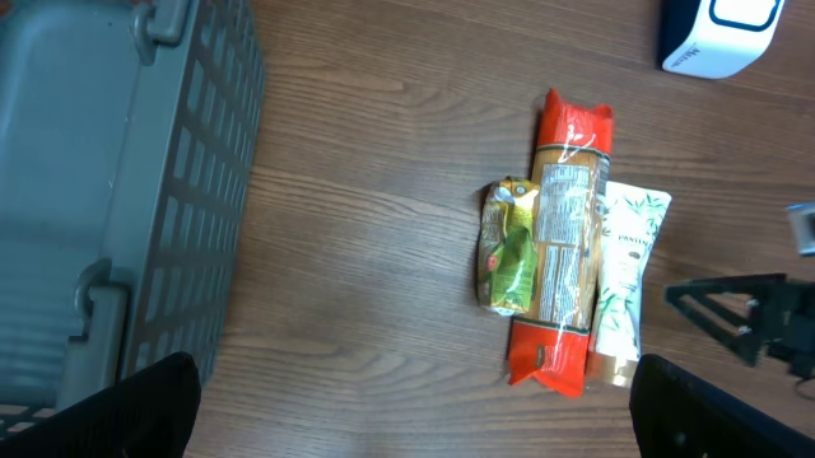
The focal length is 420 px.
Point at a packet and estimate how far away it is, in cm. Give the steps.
Location: (507, 258)
Endpoints: (506, 314), (509, 177)
Apparent size = √((509 - 506)² + (314 - 177)²) = 137 px
True size ≈ 12.9 cm
Distance from the camera = focal length × true size / apparent size = 420 × 12.9 / 137 = 39.5 cm
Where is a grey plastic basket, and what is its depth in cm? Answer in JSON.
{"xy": [131, 120], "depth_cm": 18.0}
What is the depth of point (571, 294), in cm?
40.1
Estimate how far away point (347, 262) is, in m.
0.426
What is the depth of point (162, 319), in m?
0.212
